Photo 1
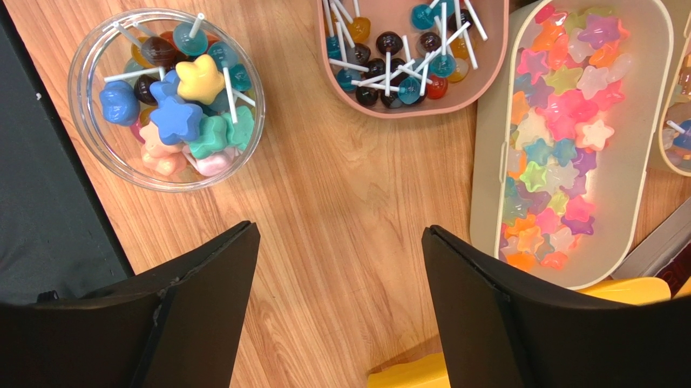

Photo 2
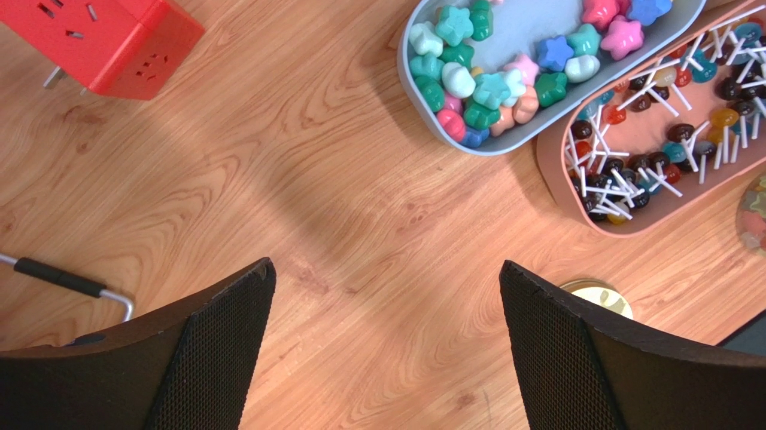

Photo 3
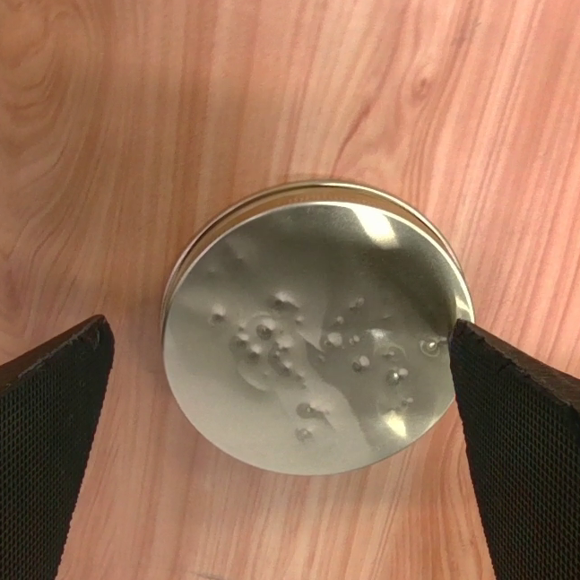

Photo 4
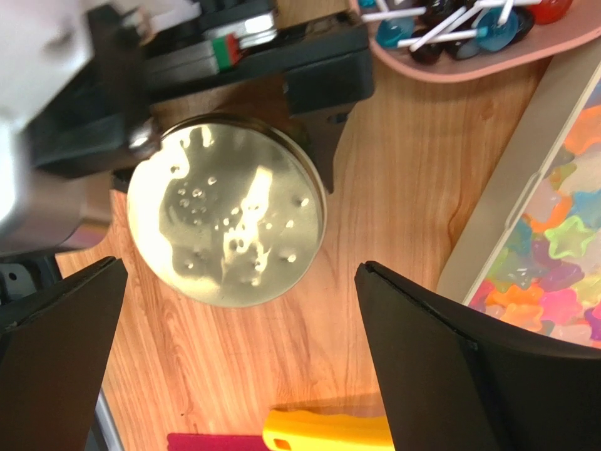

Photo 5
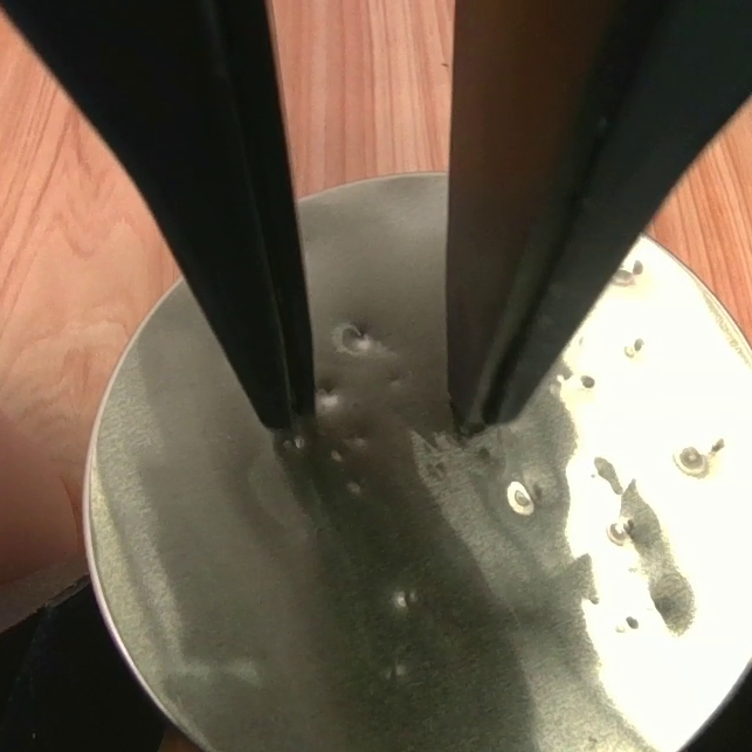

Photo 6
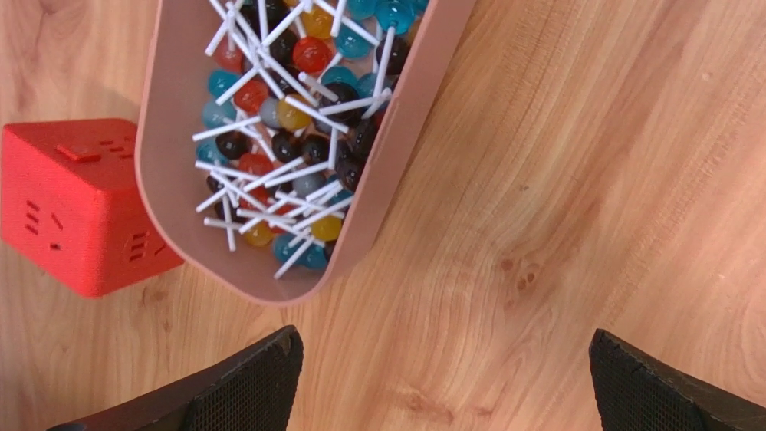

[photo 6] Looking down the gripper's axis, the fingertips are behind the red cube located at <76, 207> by 7.6 cm.
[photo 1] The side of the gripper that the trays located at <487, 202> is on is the right.
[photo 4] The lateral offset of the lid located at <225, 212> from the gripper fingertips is 0.5 cm left.
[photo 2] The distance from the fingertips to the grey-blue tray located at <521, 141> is 13.7 cm.
